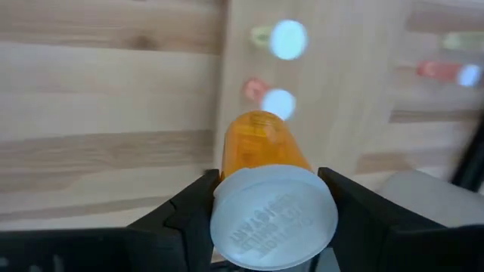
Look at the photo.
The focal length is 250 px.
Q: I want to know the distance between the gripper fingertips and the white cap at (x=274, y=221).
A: 0.030 m
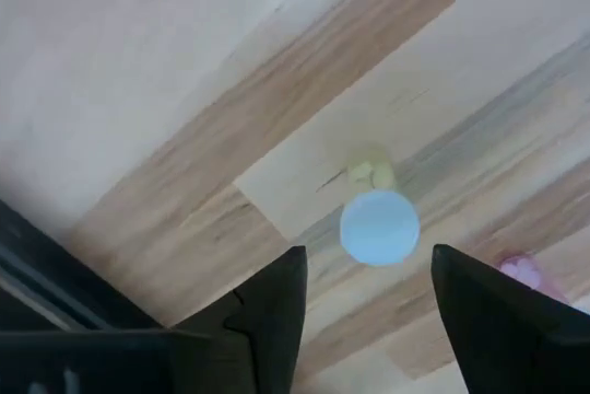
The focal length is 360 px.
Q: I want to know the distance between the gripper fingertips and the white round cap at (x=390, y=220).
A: 0.018 m
